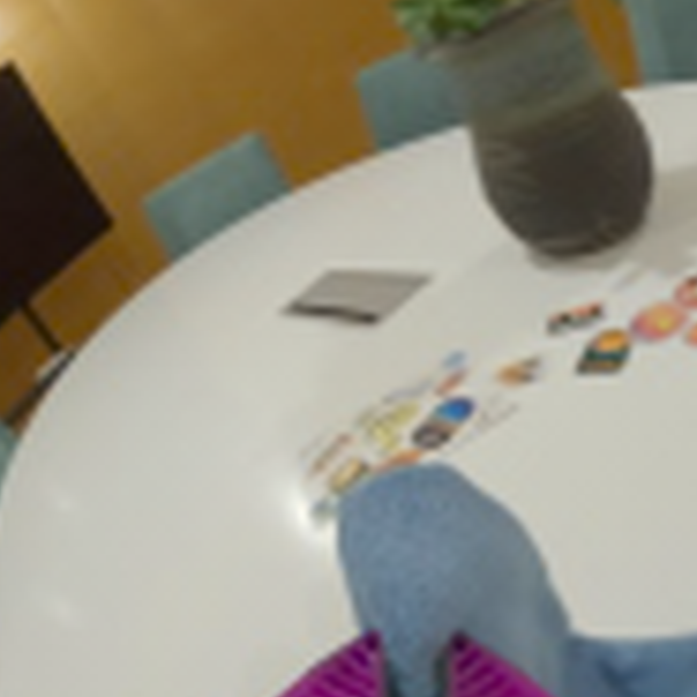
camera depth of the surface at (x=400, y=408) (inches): 25.8
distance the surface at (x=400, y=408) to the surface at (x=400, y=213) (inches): 25.7
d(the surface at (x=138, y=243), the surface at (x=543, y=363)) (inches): 136.5
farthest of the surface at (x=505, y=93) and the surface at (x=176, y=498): surface at (x=176, y=498)
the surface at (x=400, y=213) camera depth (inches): 48.2
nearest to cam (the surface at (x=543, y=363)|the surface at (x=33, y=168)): surface at (x=543, y=363)
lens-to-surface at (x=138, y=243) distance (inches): 145.1
